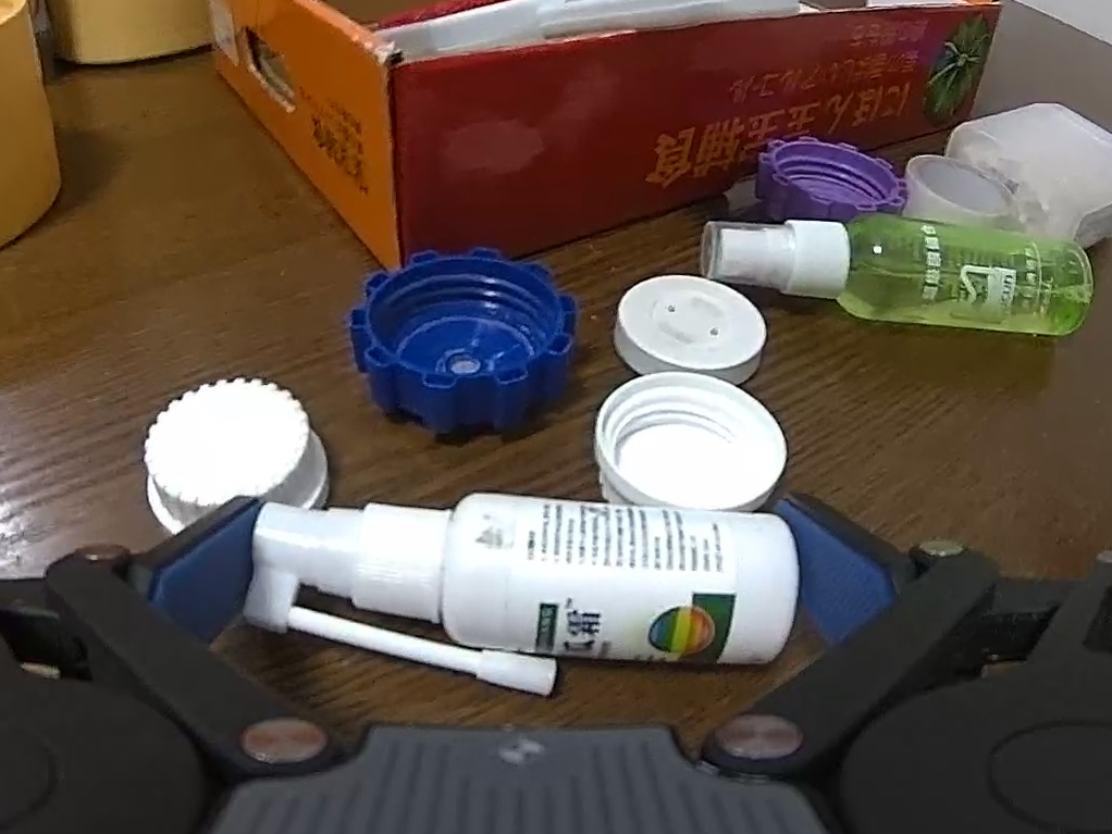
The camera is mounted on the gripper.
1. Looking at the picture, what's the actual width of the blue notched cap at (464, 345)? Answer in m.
0.053 m
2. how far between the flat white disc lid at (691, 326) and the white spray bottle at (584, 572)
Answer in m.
0.101 m
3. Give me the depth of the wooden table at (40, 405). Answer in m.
0.189 m
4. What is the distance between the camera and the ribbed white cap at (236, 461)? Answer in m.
0.158 m
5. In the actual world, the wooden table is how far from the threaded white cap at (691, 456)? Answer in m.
0.167 m
